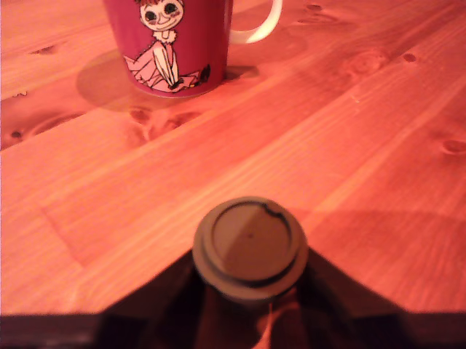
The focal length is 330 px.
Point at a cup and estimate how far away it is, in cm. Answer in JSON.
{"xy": [251, 250], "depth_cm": 9.3}
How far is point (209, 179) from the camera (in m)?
0.170
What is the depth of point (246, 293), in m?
0.088
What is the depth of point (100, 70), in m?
0.233
